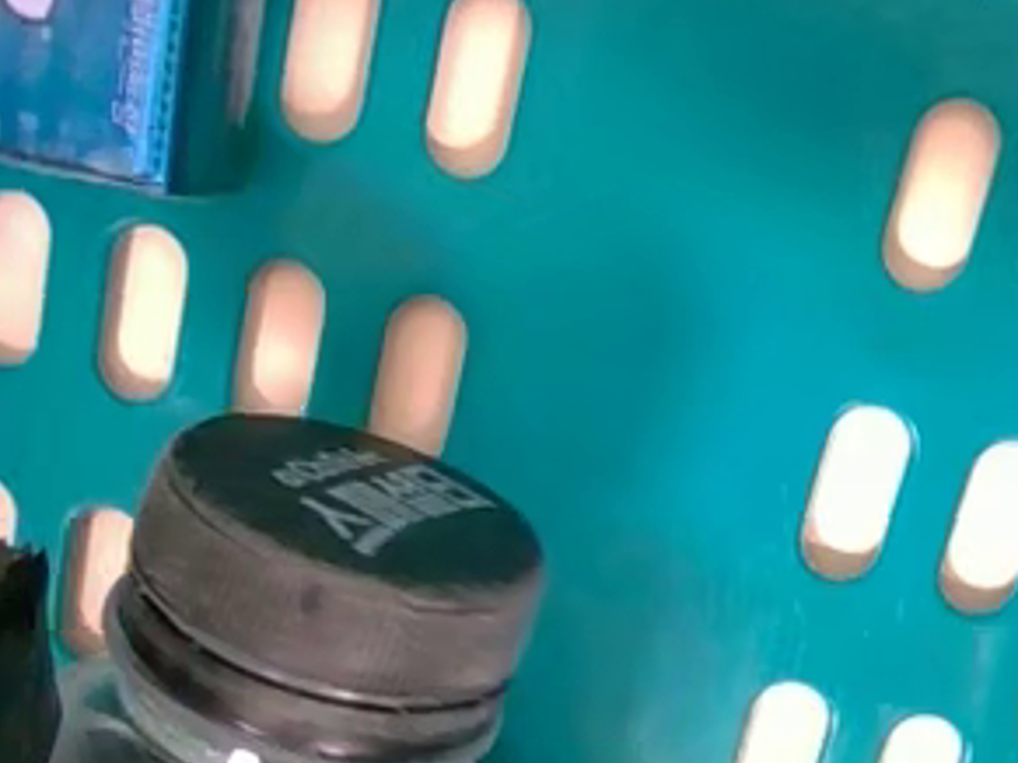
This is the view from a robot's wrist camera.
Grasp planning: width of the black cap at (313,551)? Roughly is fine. 4 cm
